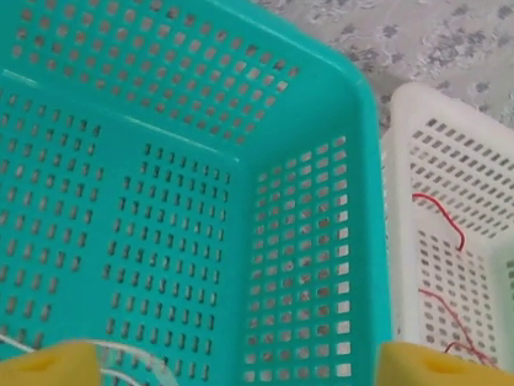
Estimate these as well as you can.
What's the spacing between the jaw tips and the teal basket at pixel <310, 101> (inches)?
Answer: About 9.9 inches from the teal basket at pixel <310, 101>.
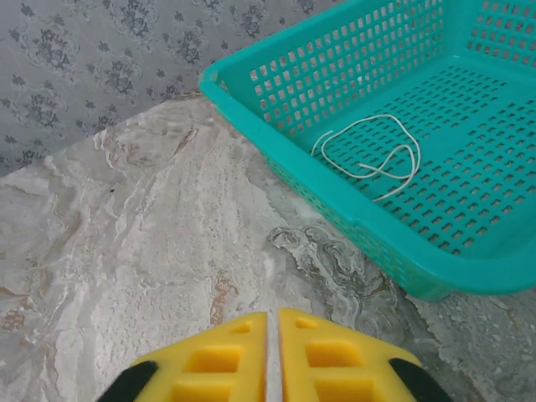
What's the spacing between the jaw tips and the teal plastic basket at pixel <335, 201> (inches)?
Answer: About 3.0 inches from the teal plastic basket at pixel <335, 201>.
